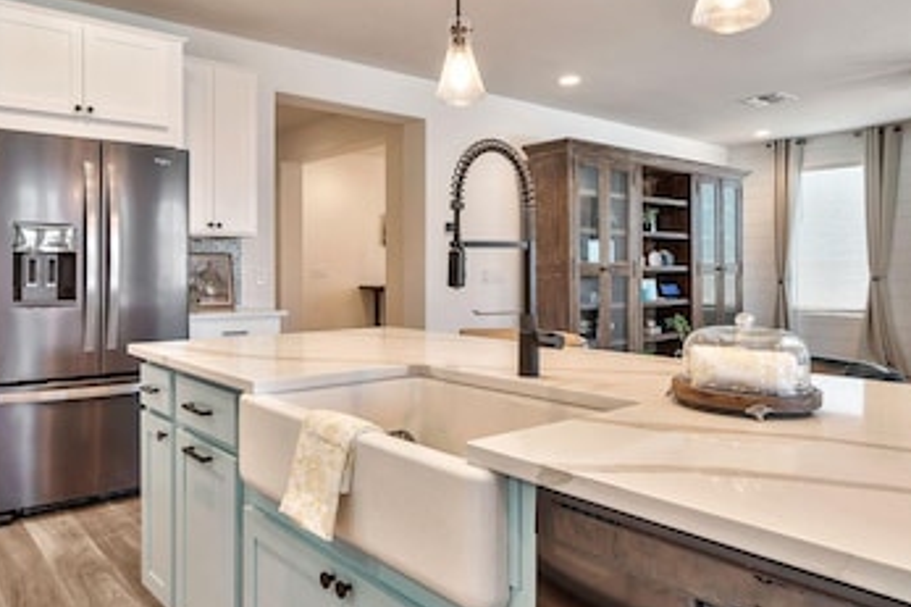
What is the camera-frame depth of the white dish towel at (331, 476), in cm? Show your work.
Opposite edges: (356, 416), (301, 527)
True span parallel to the image plane ≈ 22.1 cm
Span in pixels = sqrt((356 - 301)^2 + (527 - 416)^2) = 124 px
Focal length ≈ 680 px
Depth = focal length * true span / span in pixels = 680 * 22.1 / 124 = 121.2 cm
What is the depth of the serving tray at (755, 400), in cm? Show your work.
Opposite edges: (668, 394), (822, 404)
True span parallel to the image plane ≈ 26.9 cm
Span in pixels = sqrt((822 - 668)^2 + (404 - 394)^2) = 154 px
Depth = focal length * true span / span in pixels = 680 * 26.9 / 154 = 118.8 cm
